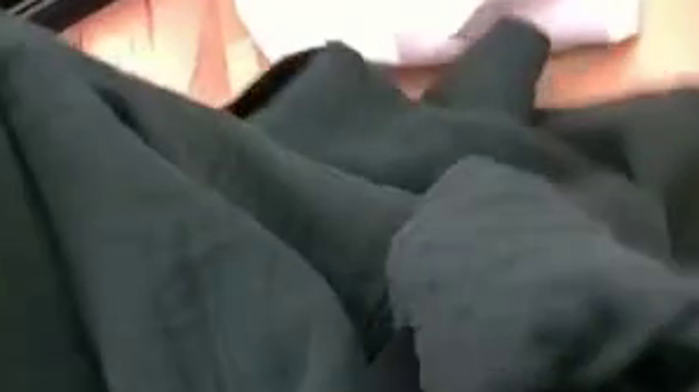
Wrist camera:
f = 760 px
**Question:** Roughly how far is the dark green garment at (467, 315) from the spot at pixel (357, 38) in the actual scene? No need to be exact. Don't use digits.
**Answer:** Twenty-six centimetres.

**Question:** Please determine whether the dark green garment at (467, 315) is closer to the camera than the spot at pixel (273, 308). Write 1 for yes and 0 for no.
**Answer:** 1

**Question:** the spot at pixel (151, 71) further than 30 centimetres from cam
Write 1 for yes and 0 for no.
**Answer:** 1

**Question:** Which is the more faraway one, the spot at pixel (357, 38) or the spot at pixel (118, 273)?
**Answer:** The spot at pixel (357, 38).

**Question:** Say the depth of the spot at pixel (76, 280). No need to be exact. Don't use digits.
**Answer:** Fourteen centimetres.

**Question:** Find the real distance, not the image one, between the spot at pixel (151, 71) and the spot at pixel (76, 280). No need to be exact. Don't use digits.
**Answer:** Thirty-one centimetres.

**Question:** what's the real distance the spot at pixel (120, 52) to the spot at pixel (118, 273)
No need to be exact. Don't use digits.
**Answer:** Thirty-five centimetres.

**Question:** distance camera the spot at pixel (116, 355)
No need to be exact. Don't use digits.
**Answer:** Thirteen centimetres.

